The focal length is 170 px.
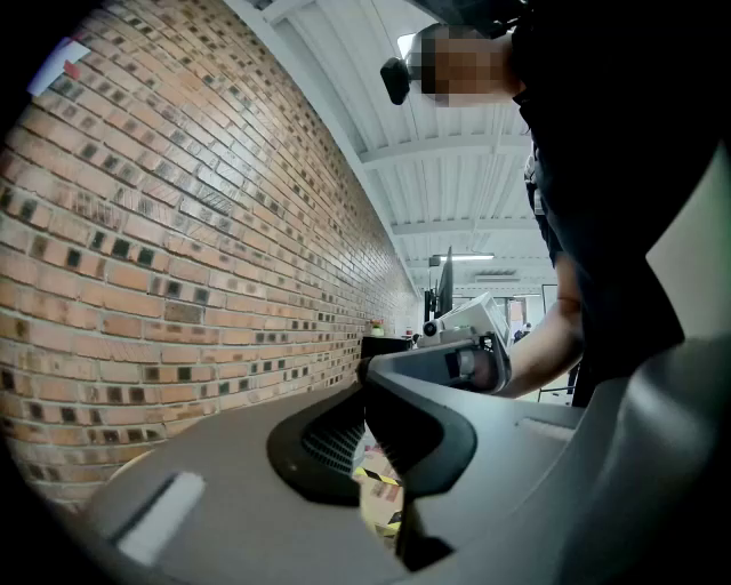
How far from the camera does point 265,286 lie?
65.3 cm

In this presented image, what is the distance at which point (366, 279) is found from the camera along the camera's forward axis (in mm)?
1732

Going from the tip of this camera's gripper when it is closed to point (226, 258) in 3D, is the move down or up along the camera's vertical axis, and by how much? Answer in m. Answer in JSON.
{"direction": "up", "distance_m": 0.162}

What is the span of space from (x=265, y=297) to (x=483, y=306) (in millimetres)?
729

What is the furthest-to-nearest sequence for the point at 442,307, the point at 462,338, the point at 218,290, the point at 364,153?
the point at 364,153
the point at 442,307
the point at 218,290
the point at 462,338

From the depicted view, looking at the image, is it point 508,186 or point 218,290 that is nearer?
point 218,290

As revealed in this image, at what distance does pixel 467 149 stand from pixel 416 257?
3.309m

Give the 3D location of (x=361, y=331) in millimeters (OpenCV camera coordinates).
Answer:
(-40, 397, 1617)

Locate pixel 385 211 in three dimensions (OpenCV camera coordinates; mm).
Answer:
(341, -1360, 2817)

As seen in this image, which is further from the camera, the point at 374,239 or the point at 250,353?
the point at 374,239

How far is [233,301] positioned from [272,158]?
25.81 inches

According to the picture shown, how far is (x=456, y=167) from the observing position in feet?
5.610

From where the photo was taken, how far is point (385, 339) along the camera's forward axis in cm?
155.0

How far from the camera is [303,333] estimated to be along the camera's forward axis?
865 millimetres

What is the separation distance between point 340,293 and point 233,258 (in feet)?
2.602

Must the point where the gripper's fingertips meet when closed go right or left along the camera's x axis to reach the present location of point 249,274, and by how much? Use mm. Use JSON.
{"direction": "left", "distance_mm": 448}

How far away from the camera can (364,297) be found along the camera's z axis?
5.554 feet

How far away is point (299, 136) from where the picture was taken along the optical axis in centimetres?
75.6

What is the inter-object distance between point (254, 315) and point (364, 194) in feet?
5.369

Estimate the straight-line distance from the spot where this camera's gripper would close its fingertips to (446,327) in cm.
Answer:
12.3

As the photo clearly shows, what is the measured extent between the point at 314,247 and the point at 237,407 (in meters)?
0.856

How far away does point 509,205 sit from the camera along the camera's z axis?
6.997 feet

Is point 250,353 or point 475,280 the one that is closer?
point 250,353

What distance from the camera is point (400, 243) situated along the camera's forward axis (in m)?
3.856

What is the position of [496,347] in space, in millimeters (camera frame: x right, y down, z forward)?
(123, 54, 136)

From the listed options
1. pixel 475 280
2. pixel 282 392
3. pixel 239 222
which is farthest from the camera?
pixel 475 280

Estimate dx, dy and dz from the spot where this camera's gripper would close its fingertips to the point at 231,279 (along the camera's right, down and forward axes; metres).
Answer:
(-0.477, -0.092, 0.403)
